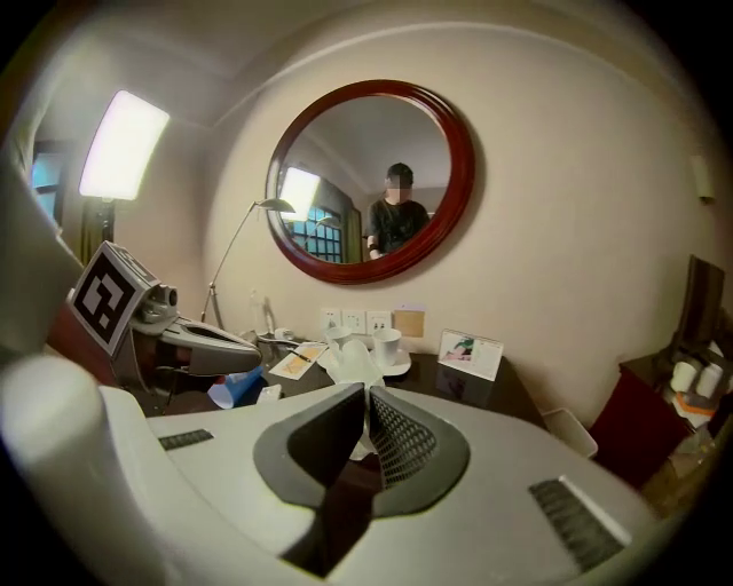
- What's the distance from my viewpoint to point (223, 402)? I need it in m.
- 0.304m.
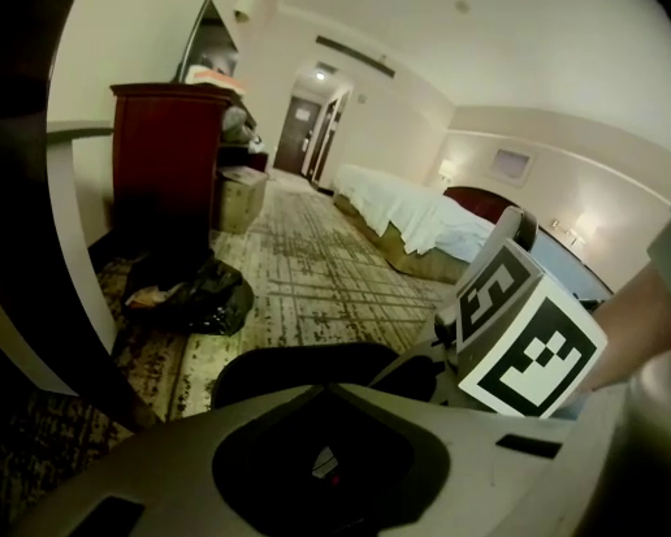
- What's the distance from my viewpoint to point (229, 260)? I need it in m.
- 0.858m.
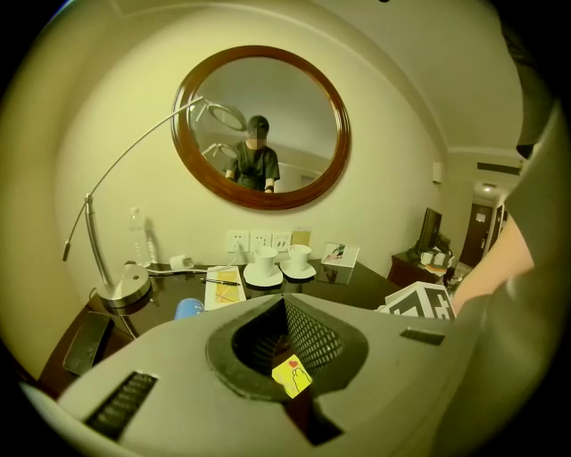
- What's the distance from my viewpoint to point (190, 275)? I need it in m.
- 0.400m.
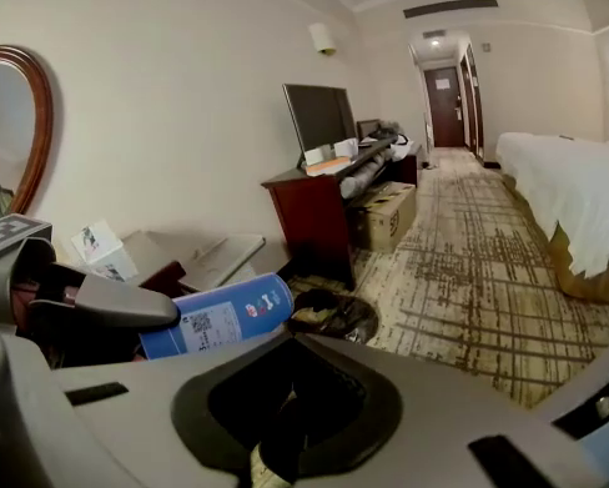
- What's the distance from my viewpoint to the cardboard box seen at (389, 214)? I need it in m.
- 1.103m.
